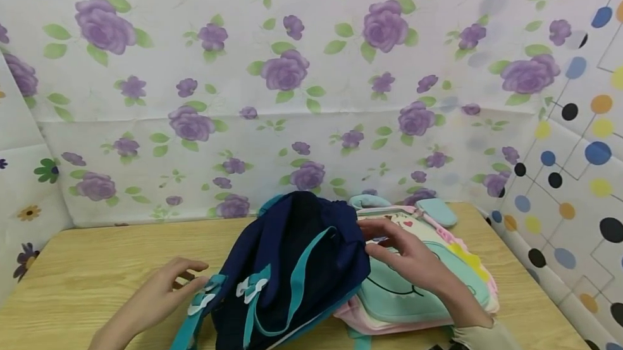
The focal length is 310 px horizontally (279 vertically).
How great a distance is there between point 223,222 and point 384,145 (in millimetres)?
422

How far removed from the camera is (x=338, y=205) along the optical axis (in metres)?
0.54

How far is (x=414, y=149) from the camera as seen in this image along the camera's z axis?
707 mm

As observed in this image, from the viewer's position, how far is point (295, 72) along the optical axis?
561 mm

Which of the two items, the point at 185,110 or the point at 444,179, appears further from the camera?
the point at 444,179

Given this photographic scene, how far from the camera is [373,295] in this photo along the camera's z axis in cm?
52.6

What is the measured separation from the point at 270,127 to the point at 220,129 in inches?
3.94

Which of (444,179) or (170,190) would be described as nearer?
(170,190)

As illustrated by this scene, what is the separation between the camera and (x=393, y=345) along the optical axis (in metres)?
0.53

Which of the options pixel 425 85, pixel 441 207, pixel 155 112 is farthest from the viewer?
pixel 441 207

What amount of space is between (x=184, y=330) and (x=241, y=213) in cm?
33.3

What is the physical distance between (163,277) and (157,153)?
0.29m

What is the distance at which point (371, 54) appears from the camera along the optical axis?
1.825 ft

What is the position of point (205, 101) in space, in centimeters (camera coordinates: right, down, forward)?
(-20.1, -15.3, 56.8)

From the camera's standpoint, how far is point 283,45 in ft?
1.74

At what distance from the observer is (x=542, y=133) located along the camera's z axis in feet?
2.01

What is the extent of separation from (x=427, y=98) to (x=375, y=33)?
0.631ft

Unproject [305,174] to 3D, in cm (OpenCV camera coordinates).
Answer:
(-1.4, -0.3, 70.9)

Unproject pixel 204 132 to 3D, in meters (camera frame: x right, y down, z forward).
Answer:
(-0.216, -0.096, 0.611)

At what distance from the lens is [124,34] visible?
18.52 inches

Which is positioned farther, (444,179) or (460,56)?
(444,179)

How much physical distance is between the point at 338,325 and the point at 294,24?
577 millimetres

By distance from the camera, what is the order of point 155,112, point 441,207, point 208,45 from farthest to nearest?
1. point 441,207
2. point 155,112
3. point 208,45
